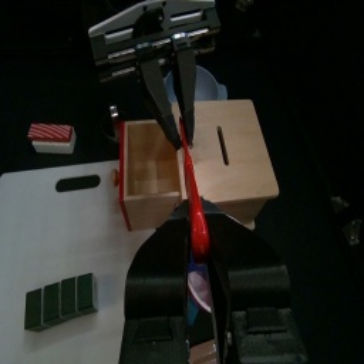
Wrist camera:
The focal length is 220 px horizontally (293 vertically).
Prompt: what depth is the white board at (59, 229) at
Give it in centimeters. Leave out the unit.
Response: 38.3

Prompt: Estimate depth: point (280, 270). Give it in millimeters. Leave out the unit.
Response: 73

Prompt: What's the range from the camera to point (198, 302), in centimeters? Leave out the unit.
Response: 35.2

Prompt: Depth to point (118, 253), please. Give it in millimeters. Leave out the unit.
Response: 381

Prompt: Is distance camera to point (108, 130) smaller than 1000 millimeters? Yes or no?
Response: yes

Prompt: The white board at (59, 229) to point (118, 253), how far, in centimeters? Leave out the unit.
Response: 11.0

